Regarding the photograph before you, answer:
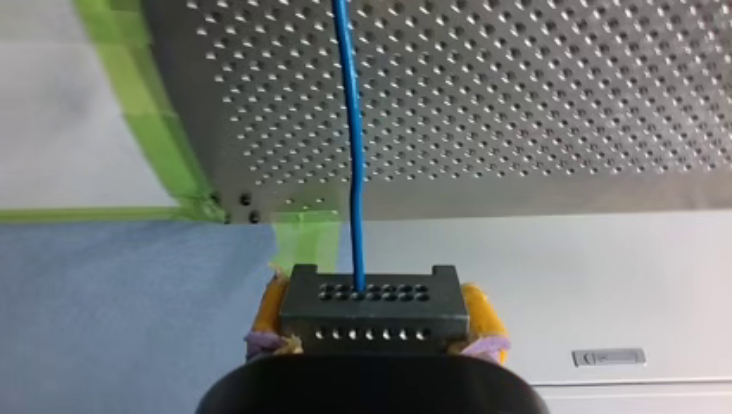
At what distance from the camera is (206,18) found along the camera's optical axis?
13.65 inches

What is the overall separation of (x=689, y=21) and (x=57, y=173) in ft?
1.730

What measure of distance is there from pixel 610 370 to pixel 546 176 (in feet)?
1.803

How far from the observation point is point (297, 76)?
386 mm

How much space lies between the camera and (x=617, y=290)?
3.089 ft

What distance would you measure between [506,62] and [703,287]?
2.590 ft

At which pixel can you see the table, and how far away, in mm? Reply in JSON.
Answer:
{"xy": [561, 104], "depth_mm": 400}

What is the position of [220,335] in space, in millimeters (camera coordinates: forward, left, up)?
(735, 209, -161)

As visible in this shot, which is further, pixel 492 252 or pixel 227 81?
pixel 492 252

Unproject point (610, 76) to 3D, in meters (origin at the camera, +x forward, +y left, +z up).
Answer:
(0.378, -0.175, 0.105)

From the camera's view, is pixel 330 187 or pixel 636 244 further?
pixel 636 244

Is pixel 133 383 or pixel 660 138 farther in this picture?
pixel 133 383

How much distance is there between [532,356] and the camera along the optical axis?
89.3 centimetres

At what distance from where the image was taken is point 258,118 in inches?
16.58

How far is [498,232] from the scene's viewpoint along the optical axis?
977mm

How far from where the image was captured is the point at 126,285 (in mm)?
661

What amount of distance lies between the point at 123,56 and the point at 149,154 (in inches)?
4.07

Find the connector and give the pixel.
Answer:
(372, 299)

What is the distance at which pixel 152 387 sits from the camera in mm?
775
